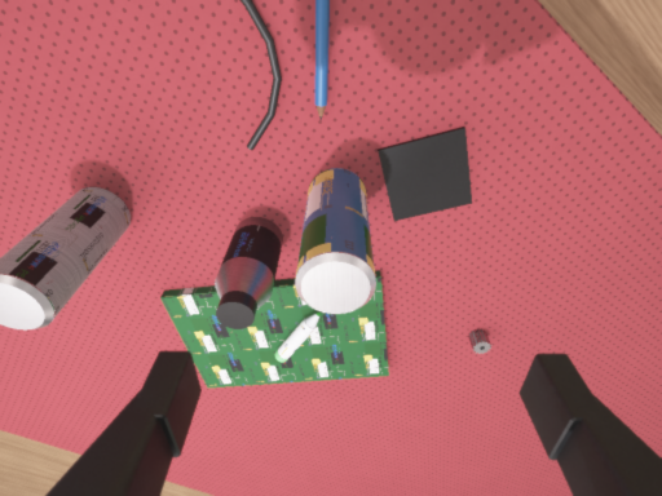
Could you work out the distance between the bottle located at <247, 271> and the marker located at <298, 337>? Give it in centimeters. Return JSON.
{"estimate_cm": 15.0}
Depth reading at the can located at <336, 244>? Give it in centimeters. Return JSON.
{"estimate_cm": 24.8}
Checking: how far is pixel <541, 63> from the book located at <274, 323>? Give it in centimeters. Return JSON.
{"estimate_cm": 35.2}
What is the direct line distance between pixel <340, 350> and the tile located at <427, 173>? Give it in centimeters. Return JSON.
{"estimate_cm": 24.0}
